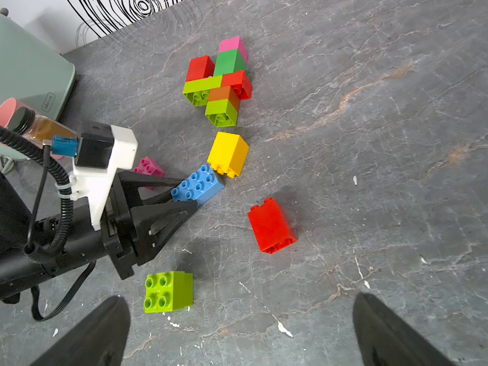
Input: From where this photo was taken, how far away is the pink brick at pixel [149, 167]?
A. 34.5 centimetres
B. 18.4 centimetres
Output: A
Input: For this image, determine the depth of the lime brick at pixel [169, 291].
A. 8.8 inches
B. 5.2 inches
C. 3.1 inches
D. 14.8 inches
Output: A
